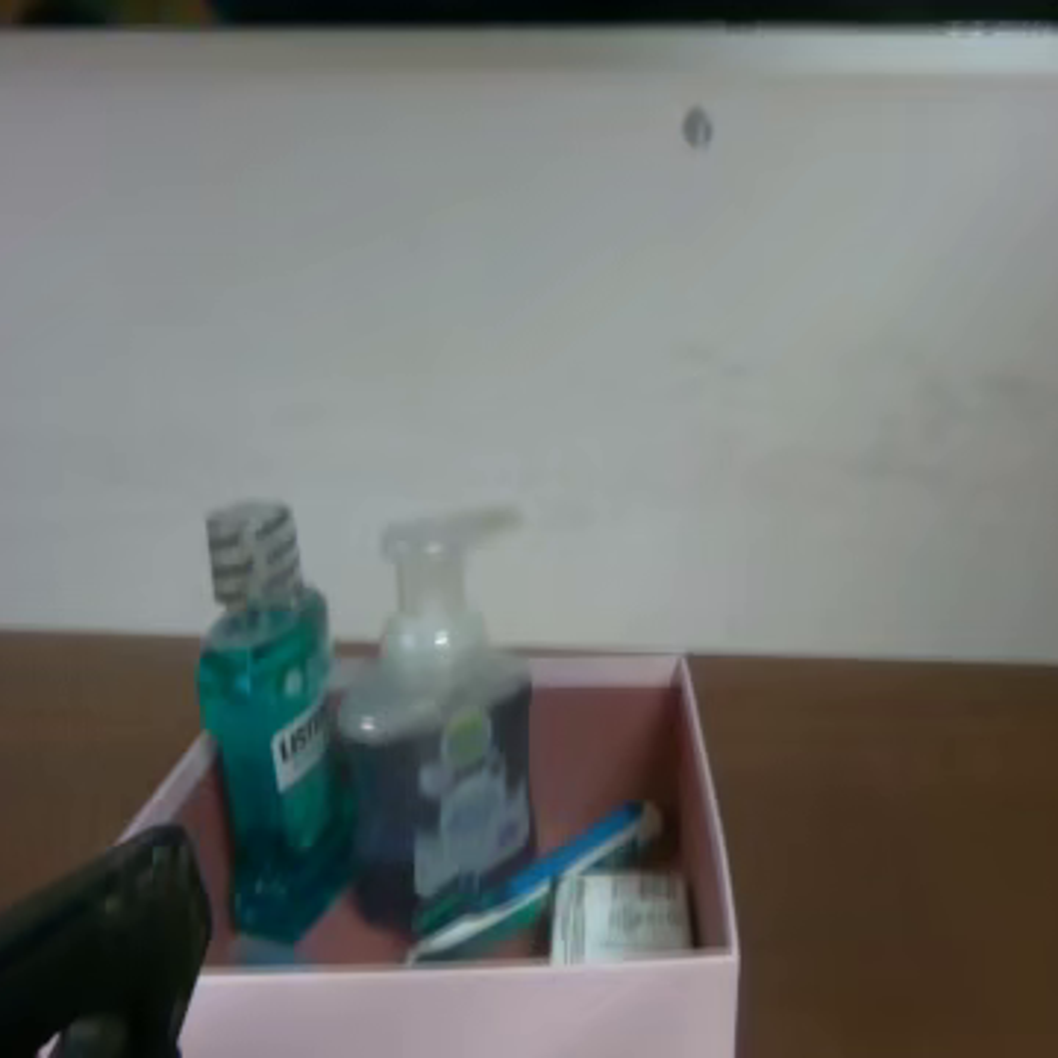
Is the white cap seen at x=248, y=527 wider than a width of 0.6 inches?

Yes

Does the white cap seen at x=248, y=527 need to be pushed right or left to be horizontally centred in the photo?

right

